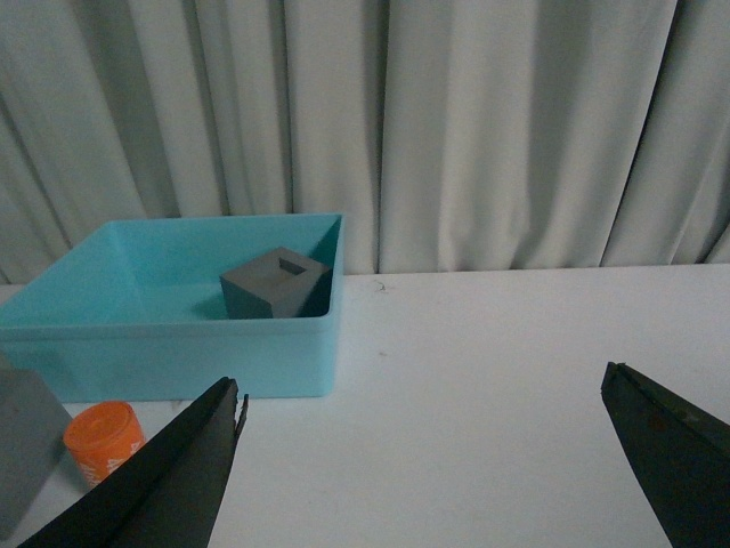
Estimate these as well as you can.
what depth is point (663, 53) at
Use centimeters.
~49.4 centimeters
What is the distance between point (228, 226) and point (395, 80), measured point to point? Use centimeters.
~27.5 centimeters
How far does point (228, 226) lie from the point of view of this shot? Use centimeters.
~59.2 centimeters
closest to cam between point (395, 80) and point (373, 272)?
point (395, 80)
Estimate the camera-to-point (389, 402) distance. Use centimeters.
~44.6 centimeters
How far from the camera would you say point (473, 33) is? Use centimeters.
~47.7 centimeters
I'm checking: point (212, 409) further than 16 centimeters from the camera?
no
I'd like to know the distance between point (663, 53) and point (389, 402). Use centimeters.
~48.0 centimeters
